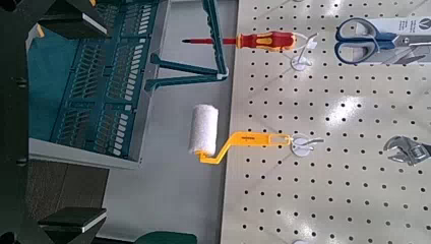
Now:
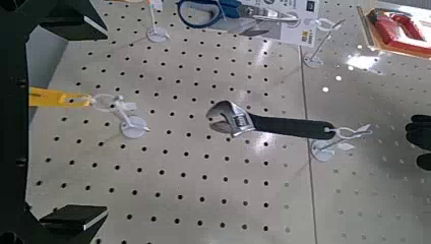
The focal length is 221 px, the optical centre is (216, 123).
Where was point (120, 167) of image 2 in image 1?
[298, 179]
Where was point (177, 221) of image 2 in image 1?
[349, 219]
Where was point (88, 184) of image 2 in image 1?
[279, 192]
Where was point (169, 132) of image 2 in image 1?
[328, 149]
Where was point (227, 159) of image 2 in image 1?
[382, 169]
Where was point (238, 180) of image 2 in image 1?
[396, 187]
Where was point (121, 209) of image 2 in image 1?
[306, 211]
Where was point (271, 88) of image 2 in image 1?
[416, 101]
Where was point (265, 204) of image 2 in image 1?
[425, 208]
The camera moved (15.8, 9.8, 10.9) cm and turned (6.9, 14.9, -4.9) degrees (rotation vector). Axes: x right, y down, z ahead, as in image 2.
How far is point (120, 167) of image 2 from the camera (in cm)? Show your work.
In image 1: (298, 179)
Lens distortion: small
With the camera's turn undone = (298, 179) rotated by (-6.9, -14.9, 4.9) degrees = (233, 209)
Parallax in x = 233 − 120 = 113 px
Pixels from centre = 233 − 216 = 17 px
Depth = (focal length × move right − pixels from centre × move ahead) ÷ parallax = (221 × 15.8 − 17 × 10.9) ÷ 113 = (3491.8 − 185.3) ÷ 113 = 3306.5 ÷ 113 = 29.3 cm
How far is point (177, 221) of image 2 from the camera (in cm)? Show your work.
In image 1: (349, 219)
Lens distortion: small
With the camera's turn undone = (349, 219) rotated by (-6.9, -14.9, 4.9) degrees = (276, 248)
Parallax in x = 276 − 177 = 99 px
Pixels from centre = 276 − 216 = 60 px
Depth = (focal length × move right − pixels from centre × move ahead) ÷ parallax = (221 × 15.8 − 60 × 10.9) ÷ 99 = (3491.8 − 654) ÷ 99 = 2837.8 ÷ 99 = 28.7 cm
